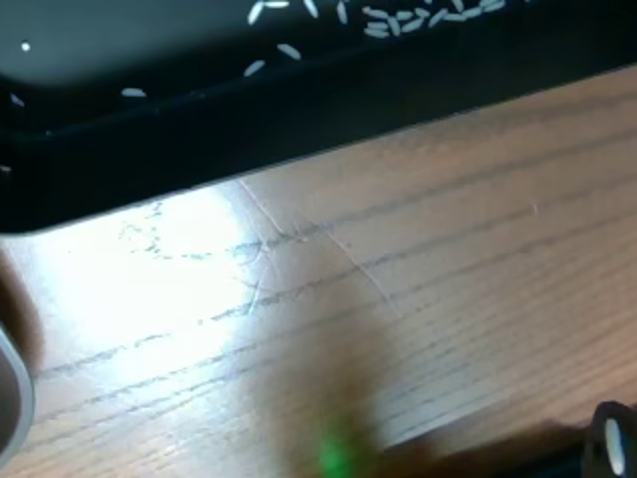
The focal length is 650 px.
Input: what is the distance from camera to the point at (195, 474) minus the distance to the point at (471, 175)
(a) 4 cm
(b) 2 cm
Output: a
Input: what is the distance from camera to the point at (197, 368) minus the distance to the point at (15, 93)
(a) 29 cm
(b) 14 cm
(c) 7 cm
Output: c
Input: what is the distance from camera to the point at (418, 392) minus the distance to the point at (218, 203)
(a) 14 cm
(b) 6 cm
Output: b
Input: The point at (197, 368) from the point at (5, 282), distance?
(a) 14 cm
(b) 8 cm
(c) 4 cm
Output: b
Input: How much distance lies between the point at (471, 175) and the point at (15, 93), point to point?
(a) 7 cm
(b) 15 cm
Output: b
